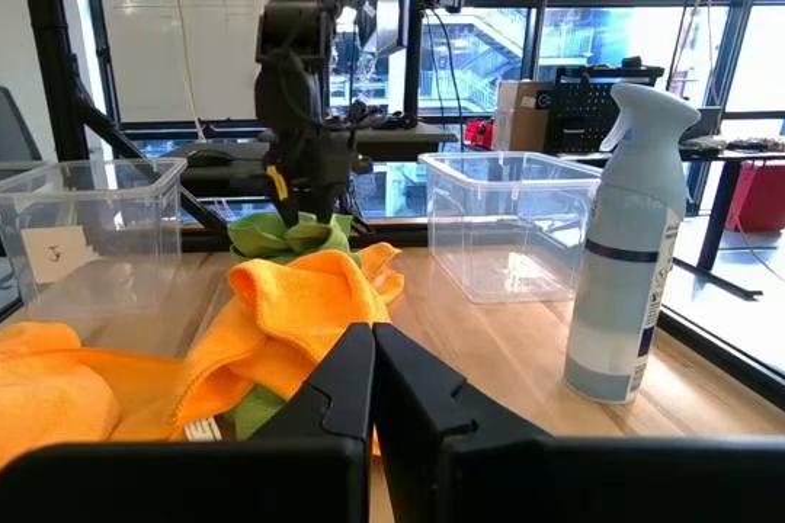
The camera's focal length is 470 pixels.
The gripper lines up with the spray bottle by moving to the right.
Best lateral move for the gripper to clear the orange towel near (26, 392): right.
Along the image's vertical axis, the orange towel near (26, 392) is displaced from the spray bottle in this direction: down.
